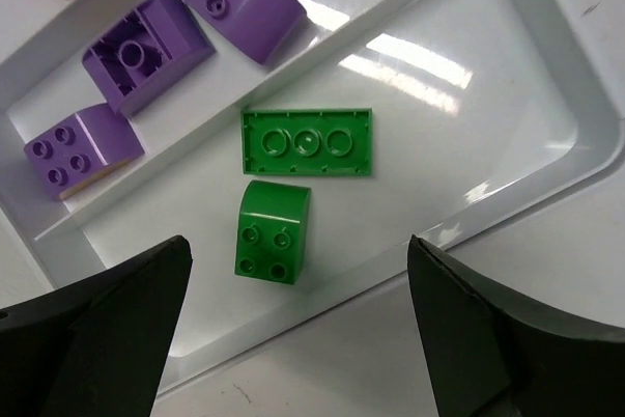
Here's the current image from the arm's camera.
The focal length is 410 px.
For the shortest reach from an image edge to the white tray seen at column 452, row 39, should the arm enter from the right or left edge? Right.
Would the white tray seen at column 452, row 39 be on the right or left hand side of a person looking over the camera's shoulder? Right.
